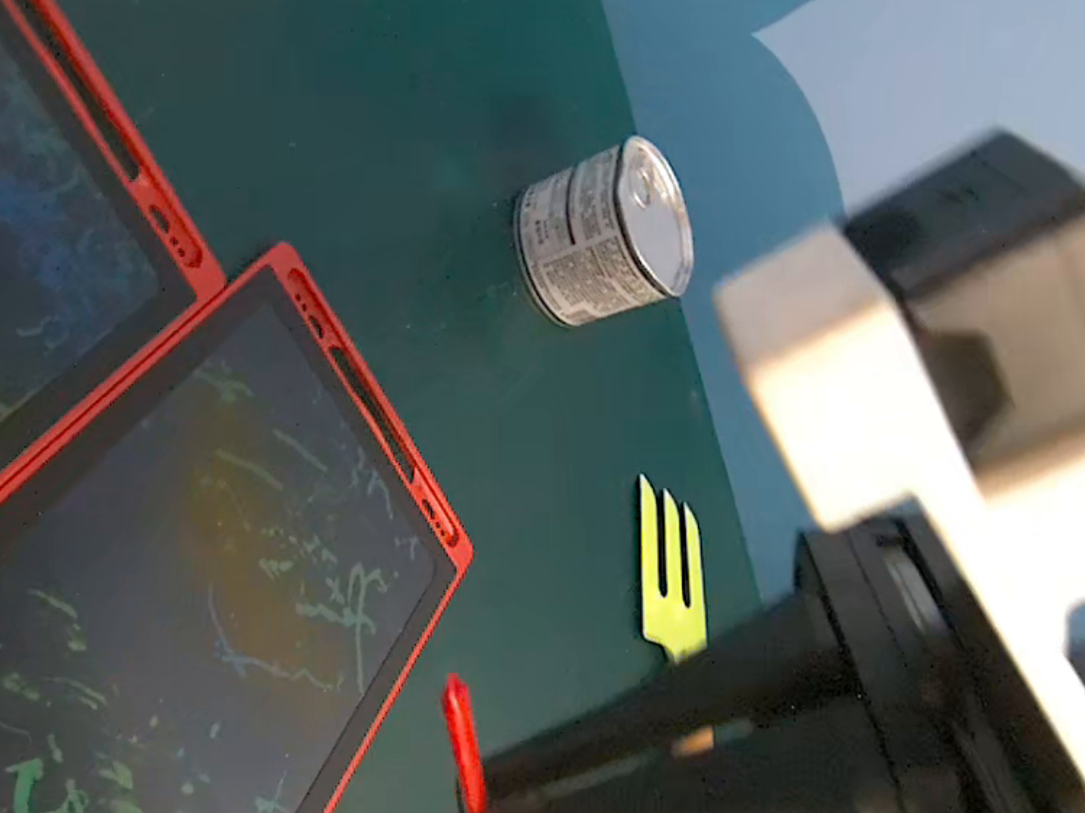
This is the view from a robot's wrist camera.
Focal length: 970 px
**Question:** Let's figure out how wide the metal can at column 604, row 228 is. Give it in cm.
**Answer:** around 8.9 centimeters

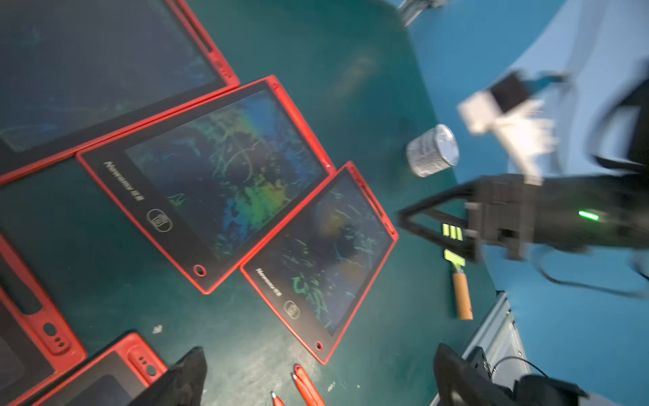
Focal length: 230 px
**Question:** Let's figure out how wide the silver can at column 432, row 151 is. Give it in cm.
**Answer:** around 9.0 centimeters

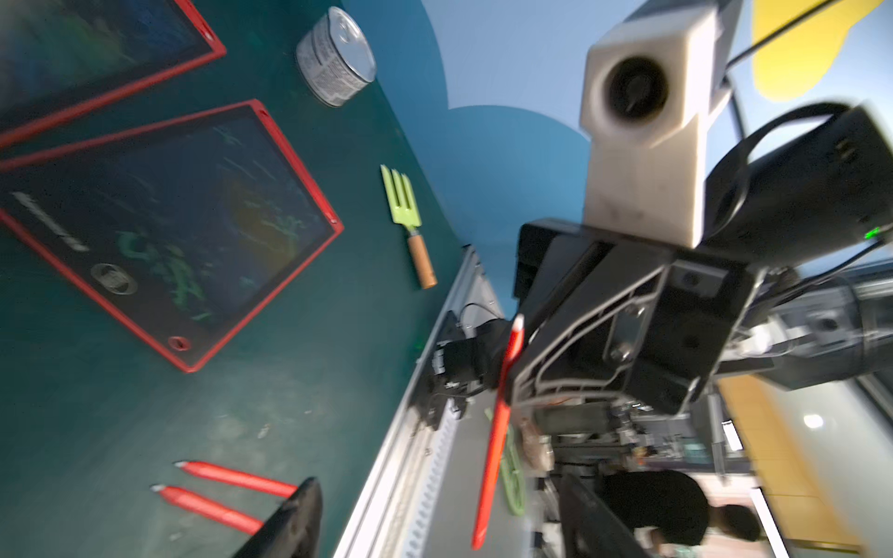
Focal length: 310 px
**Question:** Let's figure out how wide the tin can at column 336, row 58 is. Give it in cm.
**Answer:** around 9.0 centimeters

